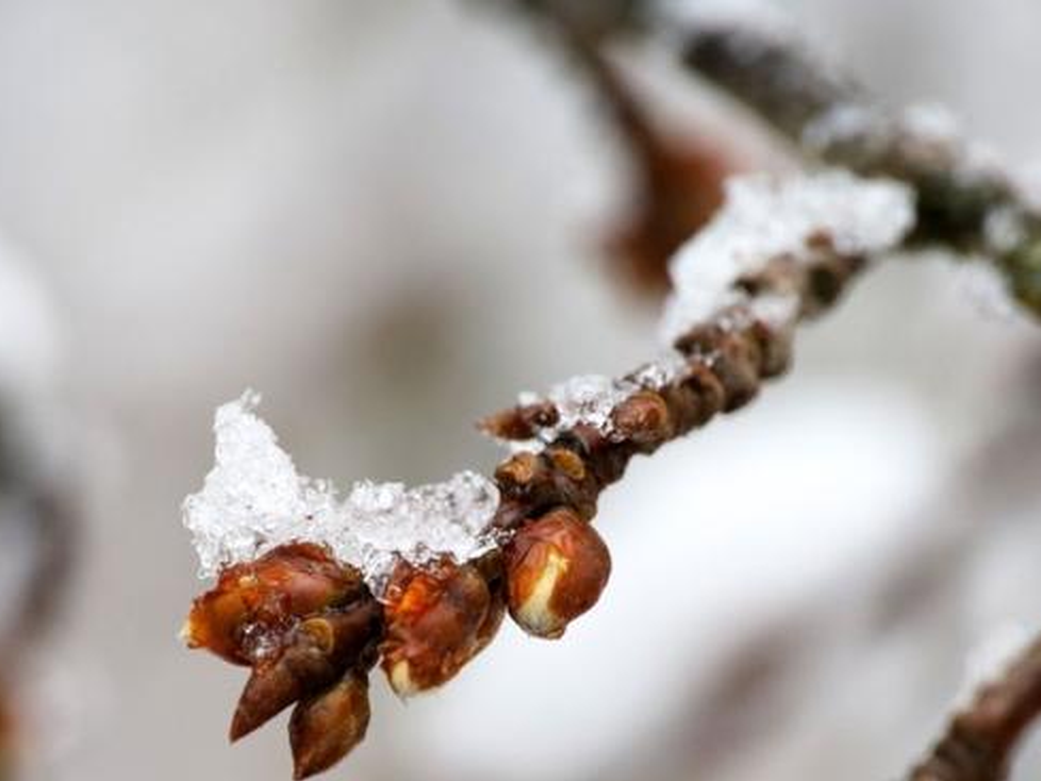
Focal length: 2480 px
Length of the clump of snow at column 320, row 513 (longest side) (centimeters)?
1.3
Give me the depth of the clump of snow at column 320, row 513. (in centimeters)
10.4
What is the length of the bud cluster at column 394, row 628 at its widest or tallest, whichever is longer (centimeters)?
1.7
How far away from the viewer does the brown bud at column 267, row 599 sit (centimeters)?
9.9
